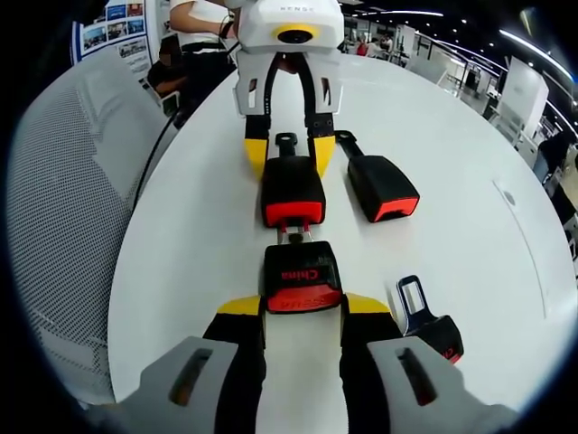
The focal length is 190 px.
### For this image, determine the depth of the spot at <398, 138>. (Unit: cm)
26.1 cm

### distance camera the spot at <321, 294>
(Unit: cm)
11.3 cm

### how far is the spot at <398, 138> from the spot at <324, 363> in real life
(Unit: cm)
31.1 cm

